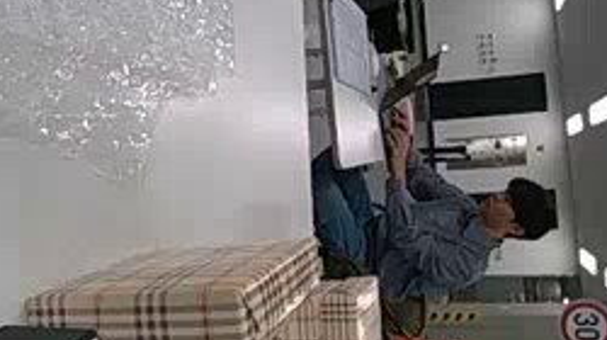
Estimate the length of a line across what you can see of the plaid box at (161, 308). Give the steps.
Real span ≈ 12.2 cm
Endpoints: (28, 318), (301, 299)
Span in pixels = sqrt((301 - 28)^2 + (318 - 299)^2) = 274 px
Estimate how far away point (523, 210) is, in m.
1.815
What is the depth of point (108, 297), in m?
0.223
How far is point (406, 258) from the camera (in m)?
1.851
